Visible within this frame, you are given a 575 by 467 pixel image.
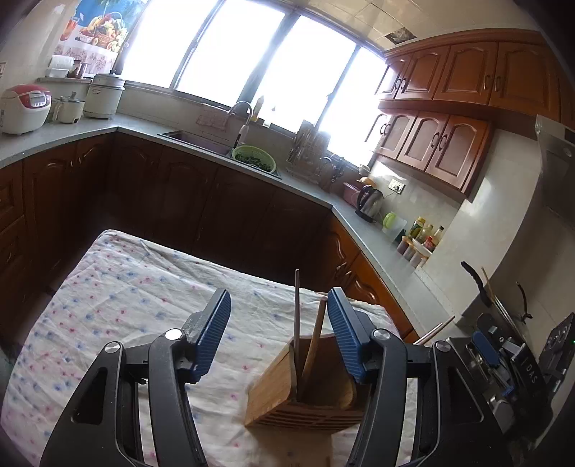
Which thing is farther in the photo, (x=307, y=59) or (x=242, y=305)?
(x=307, y=59)

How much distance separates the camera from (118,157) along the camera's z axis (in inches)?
40.64

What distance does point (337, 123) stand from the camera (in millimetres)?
1790

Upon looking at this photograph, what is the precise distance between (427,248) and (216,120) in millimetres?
1687

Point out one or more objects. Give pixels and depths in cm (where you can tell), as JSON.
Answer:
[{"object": "white dotted cloth", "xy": [126, 287], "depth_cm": 30.7}, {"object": "wooden utensil holder", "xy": [306, 395]}]

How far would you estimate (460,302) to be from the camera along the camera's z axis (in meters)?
0.647

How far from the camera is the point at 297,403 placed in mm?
164

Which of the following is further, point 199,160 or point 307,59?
point 307,59

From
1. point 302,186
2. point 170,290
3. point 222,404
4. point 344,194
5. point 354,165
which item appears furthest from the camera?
point 354,165

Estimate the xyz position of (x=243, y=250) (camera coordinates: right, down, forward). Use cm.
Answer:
(-21.5, 9.7, 142.3)

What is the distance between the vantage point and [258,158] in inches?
57.93

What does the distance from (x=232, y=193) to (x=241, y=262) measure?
1.559 ft

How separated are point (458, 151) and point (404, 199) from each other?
69.7 centimetres

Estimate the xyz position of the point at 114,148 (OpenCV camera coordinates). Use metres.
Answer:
(-0.977, -0.529, 0.998)

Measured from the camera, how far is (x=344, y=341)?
0.271 ft

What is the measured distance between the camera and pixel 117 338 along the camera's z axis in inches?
8.90

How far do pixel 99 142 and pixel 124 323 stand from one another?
1.142m

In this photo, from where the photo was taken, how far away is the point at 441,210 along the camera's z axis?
3.620ft
